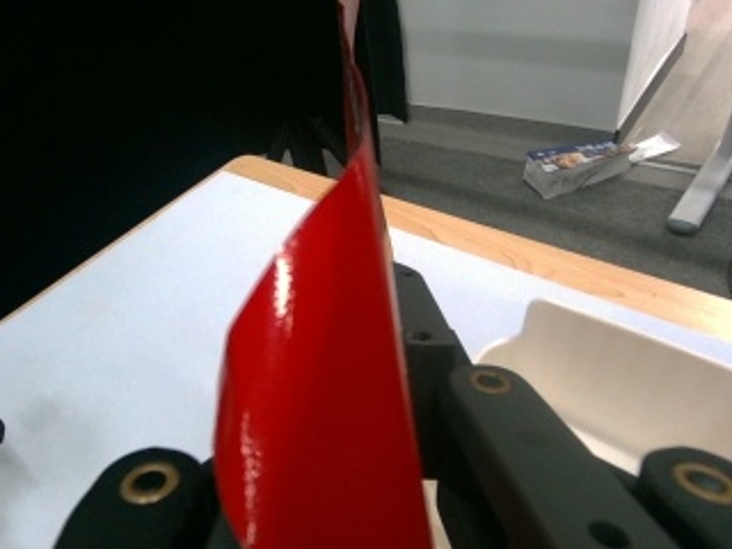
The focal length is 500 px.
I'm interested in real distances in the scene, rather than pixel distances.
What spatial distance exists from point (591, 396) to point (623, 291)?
151 mm

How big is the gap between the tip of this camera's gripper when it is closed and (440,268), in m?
0.349

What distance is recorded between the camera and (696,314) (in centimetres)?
40.0

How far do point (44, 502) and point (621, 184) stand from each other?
1.551 m

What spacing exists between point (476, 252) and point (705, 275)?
38.65 inches

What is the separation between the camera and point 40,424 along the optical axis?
1.284 feet

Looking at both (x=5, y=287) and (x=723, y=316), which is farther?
(x=5, y=287)

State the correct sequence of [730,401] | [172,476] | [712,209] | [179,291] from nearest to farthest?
[172,476], [730,401], [179,291], [712,209]

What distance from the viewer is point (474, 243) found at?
0.496 metres

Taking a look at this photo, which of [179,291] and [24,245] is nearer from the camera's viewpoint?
[179,291]

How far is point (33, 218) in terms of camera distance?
80.7 cm

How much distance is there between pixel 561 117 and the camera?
5.316ft

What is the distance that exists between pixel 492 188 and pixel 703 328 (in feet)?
3.996

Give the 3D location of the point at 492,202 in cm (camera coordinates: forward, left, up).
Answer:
(151.3, -37.2, 21.4)

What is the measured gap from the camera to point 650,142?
154.7 cm

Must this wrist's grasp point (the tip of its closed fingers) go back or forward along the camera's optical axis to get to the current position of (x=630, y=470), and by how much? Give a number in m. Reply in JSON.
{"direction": "forward", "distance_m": 0.195}

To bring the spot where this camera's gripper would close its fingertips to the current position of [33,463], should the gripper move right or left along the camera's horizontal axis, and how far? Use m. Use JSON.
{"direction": "left", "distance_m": 0.260}

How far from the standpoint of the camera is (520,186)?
1547 millimetres

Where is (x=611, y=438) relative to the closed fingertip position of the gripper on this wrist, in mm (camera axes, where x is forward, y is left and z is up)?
(202, -150, -93)

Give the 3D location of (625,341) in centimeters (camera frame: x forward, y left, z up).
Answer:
(27.3, -13.6, -3.6)

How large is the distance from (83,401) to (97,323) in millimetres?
92

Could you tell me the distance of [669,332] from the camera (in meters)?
0.382

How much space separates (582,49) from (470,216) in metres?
0.560

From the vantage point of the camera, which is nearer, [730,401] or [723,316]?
[730,401]

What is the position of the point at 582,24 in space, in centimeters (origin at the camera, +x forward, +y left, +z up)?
(141.2, -59.0, 68.9)

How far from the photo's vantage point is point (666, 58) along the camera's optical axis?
1.786 meters

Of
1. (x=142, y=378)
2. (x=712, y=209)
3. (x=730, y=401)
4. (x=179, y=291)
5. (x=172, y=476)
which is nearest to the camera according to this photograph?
(x=172, y=476)
